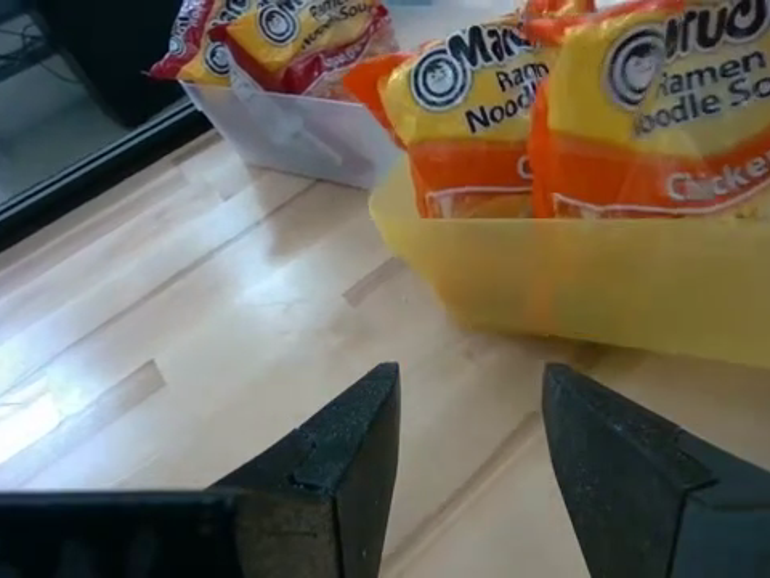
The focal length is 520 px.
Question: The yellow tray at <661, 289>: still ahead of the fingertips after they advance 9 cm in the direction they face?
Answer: No.

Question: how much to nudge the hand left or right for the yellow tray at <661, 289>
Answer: Right: 6.6 cm.

